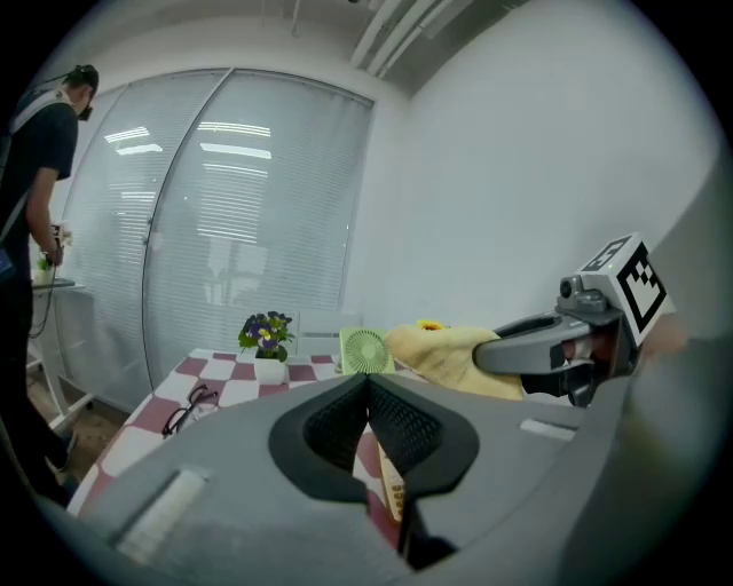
(1) How far does the spot at 432,286 lie from the point of view of this shot? Reply in plain English.
Solution: Roughly 68.6 cm.
(2) How much greater is the camera distance to the spot at 472,353 than to the spot at 318,400? Reply in plain English.
Solution: 6.6 cm more distance.
(3) What's the distance from my viewpoint to the spot at 341,290? Reply in plain English.
Solution: That's 89.5 cm.
(4) What depth would a depth sensor at the camera report for the spot at 473,218? Reply in plain English.
Solution: That's 53.4 cm.
(5) How much extra depth does the spot at 415,145 have over the spot at 269,403? Reply in plain English.
Solution: Roughly 78.5 cm.
